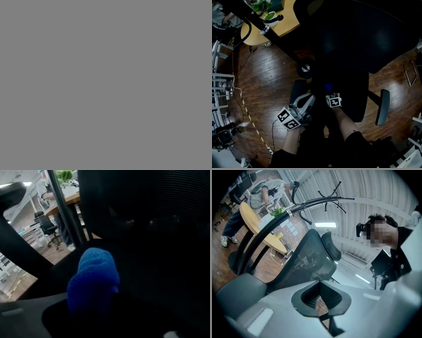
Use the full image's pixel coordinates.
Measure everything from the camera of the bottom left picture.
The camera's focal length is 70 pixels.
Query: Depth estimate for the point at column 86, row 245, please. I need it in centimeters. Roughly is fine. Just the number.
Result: 22
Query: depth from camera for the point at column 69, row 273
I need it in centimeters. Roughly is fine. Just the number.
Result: 14
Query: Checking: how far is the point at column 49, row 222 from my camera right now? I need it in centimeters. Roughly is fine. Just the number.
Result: 166
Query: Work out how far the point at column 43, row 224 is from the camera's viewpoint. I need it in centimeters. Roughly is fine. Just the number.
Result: 154
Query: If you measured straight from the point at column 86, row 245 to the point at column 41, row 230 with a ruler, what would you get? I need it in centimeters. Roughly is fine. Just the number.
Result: 221
